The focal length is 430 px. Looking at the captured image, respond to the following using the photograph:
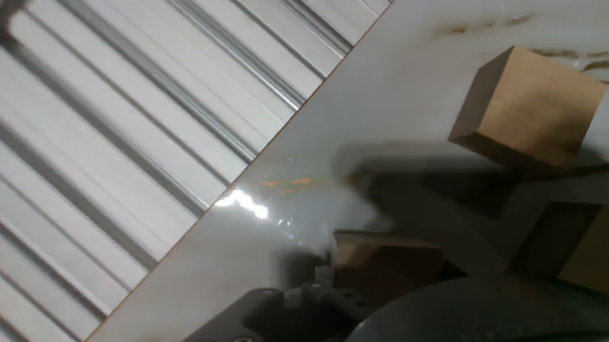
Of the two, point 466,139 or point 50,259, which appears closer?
point 466,139

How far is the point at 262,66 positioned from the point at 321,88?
0.04 metres

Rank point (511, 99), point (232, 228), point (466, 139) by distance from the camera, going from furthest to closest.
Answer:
point (232, 228), point (466, 139), point (511, 99)

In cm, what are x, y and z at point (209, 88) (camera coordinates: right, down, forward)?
(-6.1, -5.1, 26.2)

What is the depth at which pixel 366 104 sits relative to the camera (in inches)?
10.28

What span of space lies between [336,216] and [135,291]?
0.13m

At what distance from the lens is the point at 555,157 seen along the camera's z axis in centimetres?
21.3

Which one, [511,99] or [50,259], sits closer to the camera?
[511,99]

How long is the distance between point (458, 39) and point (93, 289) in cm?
26.8

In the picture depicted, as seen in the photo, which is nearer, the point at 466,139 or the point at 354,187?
the point at 466,139

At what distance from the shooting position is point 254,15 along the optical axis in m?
0.26

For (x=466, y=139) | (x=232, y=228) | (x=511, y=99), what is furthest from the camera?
(x=232, y=228)

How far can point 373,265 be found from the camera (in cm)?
18.4

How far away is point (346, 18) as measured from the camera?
262 mm

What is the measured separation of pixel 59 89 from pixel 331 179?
0.17 metres

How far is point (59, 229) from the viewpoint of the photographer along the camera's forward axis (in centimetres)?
26.2

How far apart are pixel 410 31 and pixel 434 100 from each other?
44mm

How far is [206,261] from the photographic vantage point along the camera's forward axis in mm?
260

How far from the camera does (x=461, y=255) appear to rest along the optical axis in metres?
0.26

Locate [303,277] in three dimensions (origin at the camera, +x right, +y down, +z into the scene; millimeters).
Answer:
(-5, 64, 260)

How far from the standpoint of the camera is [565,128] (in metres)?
0.21

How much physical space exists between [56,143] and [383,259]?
0.681 feet

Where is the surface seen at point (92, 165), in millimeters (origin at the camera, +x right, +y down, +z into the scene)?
(-132, -4, 262)
